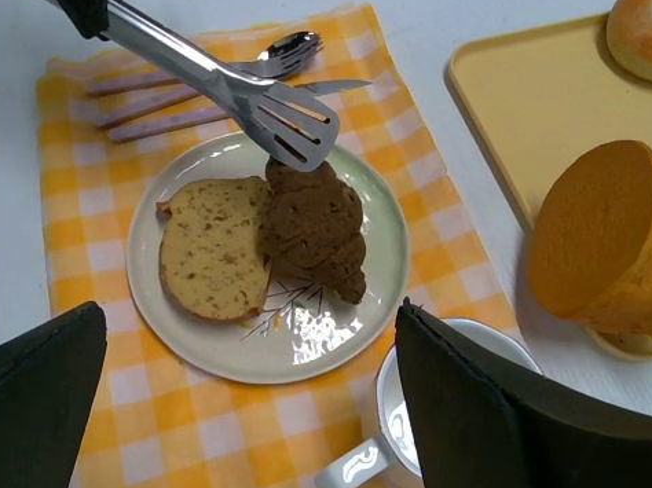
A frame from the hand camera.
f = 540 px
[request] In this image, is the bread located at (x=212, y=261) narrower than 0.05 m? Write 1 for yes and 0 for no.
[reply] 0
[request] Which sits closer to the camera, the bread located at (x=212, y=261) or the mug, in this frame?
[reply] the mug
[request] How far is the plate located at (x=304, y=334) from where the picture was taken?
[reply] 0.374 m
